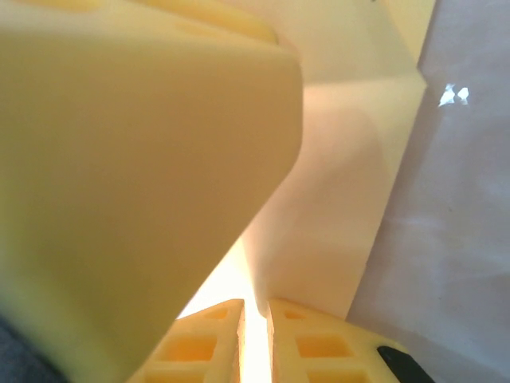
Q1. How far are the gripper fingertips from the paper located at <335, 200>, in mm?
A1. About 43 mm.

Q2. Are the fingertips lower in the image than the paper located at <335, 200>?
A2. Yes.

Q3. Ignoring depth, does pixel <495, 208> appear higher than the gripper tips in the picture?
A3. Yes.

